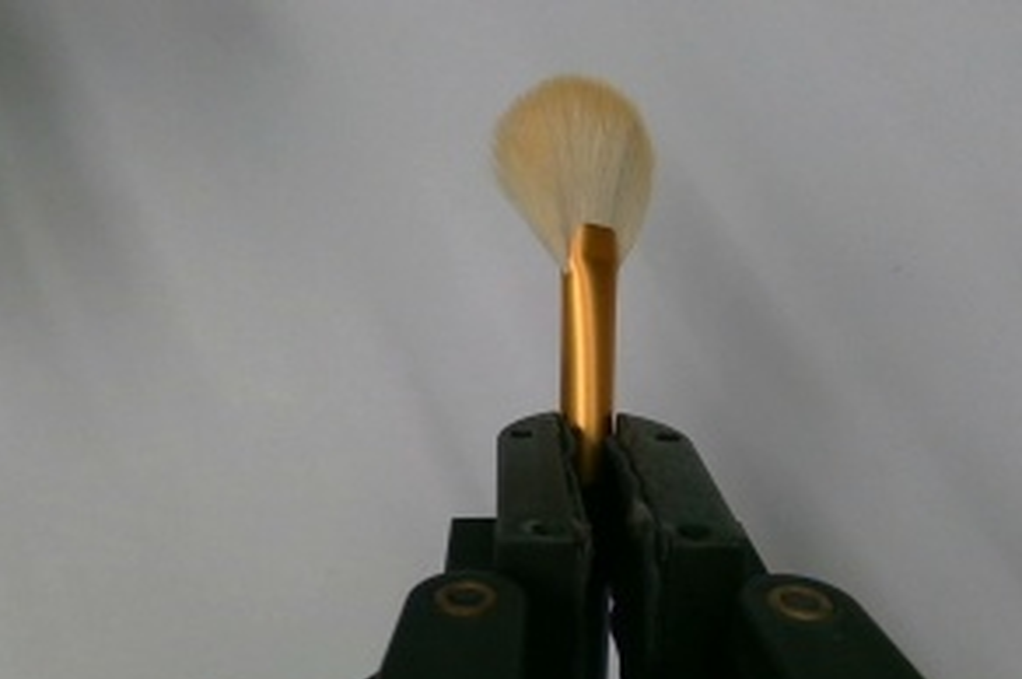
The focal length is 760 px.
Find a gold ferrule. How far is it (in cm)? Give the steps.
Position in the image: (589, 274)
Edges: (584, 481), (592, 225)
Size in pixels = sqrt((592 - 584)^2 + (481 - 225)^2) = 256 px
Actual size: about 3.0 cm
Distance = focal length * actual size / size in pixels = 760 * 3.0 / 256 = 8.9 cm
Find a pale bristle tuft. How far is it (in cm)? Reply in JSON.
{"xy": [575, 155], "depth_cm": 8.9}
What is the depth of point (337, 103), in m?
0.204
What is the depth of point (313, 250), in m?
0.193
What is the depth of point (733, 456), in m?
0.169
